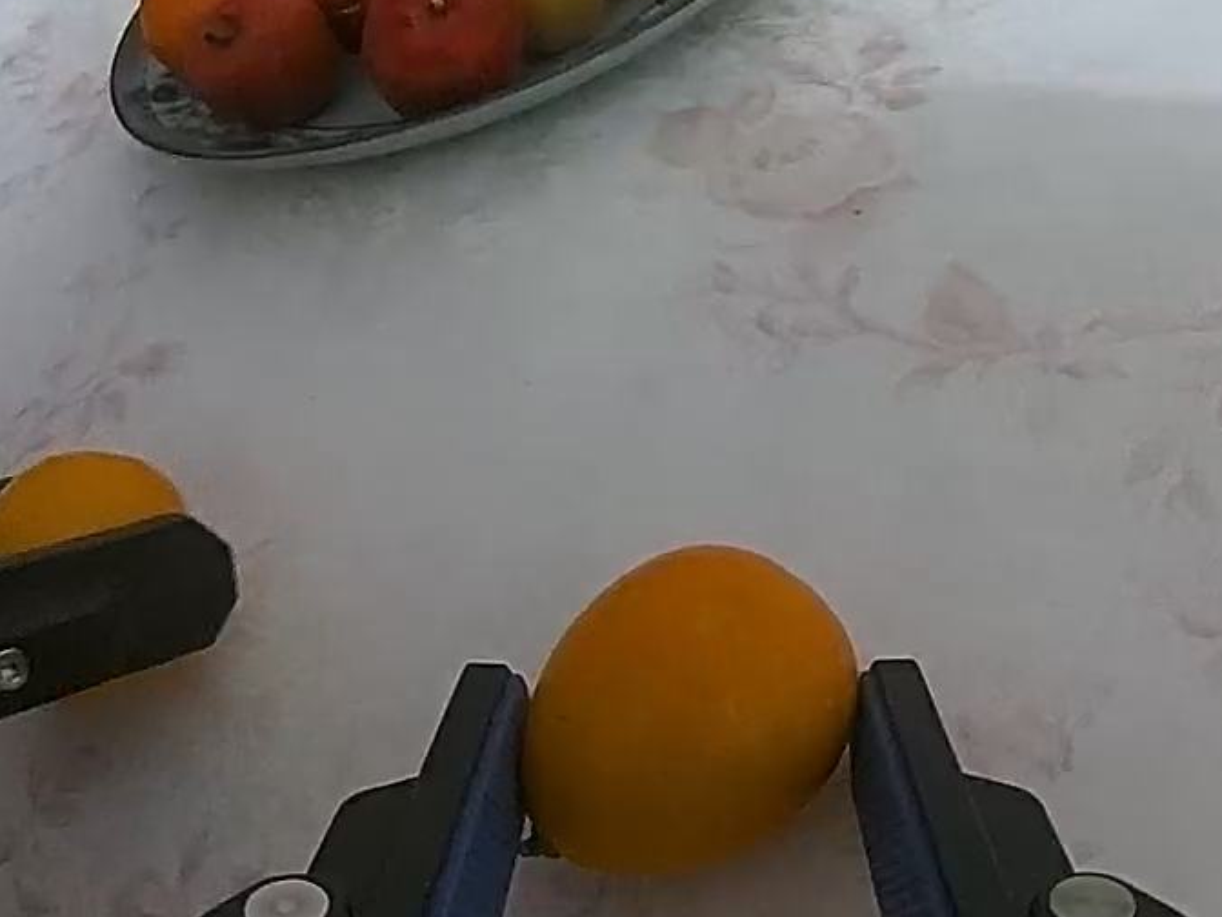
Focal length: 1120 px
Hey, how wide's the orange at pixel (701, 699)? Approx. 39 mm
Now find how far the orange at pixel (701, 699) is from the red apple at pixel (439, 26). Approx. 132 mm
